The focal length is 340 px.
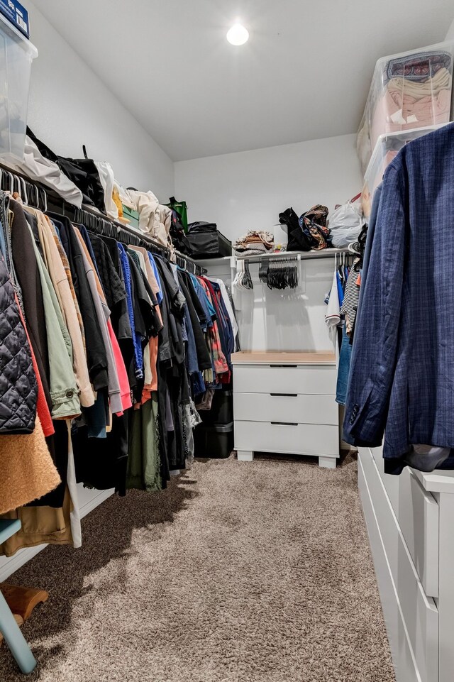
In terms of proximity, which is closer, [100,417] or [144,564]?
[100,417]

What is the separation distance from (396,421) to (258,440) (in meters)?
2.13

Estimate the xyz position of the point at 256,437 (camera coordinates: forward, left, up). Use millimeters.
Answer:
(2684, -231, -758)

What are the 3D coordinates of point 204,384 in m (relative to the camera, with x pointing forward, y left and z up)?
(2.30, 0.15, -0.29)

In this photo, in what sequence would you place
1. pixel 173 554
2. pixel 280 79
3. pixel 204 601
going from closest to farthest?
pixel 204 601 < pixel 173 554 < pixel 280 79

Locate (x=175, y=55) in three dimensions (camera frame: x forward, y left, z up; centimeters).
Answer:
(203, 31, 169)

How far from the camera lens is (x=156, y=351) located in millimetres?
1712

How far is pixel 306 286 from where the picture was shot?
3033mm

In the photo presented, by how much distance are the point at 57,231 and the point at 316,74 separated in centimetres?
205

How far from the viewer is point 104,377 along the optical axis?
1.22 meters

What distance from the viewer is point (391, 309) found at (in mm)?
664

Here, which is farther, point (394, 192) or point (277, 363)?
point (277, 363)

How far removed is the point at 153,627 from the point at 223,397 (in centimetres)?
168

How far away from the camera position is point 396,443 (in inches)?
25.5

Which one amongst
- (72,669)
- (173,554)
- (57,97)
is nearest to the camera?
(72,669)

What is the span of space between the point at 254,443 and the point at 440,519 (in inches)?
79.2

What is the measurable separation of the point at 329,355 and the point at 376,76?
1784 millimetres

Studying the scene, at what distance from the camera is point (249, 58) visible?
2.07 m

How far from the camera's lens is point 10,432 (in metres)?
0.75

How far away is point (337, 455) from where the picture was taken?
2492 millimetres

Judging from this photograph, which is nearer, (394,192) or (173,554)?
(394,192)

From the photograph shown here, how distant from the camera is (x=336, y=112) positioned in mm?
2621

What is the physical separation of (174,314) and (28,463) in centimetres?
117
